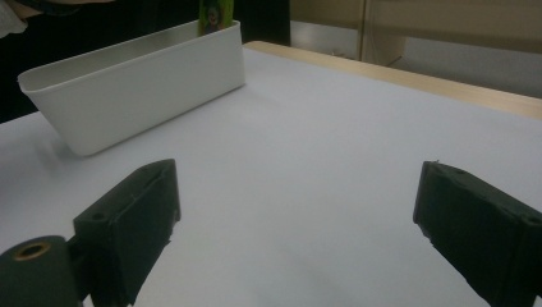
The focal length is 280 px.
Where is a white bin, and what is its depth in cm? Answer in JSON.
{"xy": [134, 70], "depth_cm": 32.7}
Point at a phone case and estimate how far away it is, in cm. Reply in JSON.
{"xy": [214, 15], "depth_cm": 40.8}
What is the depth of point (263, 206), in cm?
25.2
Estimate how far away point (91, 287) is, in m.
0.06
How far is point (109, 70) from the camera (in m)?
0.31
